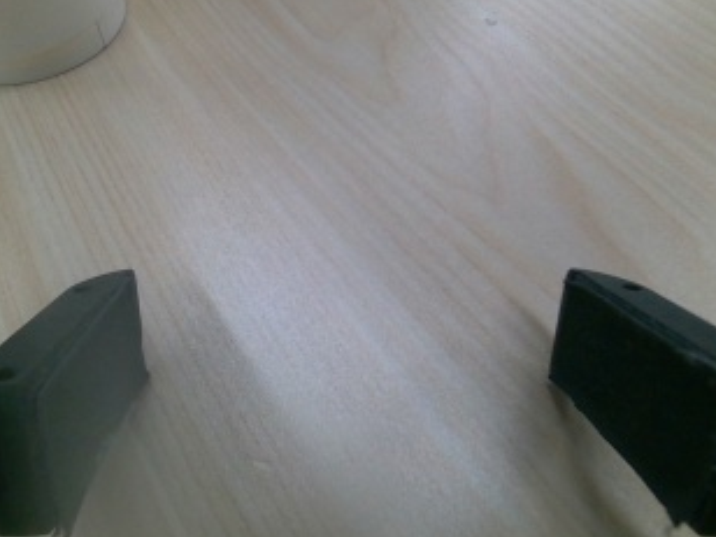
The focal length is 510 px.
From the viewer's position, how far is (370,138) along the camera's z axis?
13.5 centimetres

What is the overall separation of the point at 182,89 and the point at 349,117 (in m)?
0.049

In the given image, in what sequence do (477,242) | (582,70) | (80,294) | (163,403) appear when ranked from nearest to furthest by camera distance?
(80,294)
(163,403)
(477,242)
(582,70)

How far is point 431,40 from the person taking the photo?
0.155 metres

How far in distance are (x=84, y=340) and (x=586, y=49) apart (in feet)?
0.519

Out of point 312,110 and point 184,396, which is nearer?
point 184,396

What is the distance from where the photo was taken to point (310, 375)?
105mm

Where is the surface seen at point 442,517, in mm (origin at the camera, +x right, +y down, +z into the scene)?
(15, 46, 95)

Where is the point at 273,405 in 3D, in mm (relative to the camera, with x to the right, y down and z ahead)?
(-17, 28, 101)

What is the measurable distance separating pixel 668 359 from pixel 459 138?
0.083 meters

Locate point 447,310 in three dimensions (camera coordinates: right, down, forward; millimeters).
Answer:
(19, 9, 114)

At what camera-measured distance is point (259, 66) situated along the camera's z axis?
14.5cm

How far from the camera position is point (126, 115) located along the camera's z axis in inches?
5.25

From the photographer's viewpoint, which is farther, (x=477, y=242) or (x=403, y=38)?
(x=403, y=38)

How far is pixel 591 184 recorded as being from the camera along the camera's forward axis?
0.437 ft

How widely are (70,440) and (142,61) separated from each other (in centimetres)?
11.9

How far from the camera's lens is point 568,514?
9.7 cm

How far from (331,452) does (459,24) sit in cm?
13.2

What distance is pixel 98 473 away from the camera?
9.2cm

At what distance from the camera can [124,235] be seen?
0.116 meters

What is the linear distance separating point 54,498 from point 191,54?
12.7cm

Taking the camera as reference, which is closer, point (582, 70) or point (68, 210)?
point (68, 210)

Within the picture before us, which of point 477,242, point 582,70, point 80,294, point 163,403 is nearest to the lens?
point 80,294
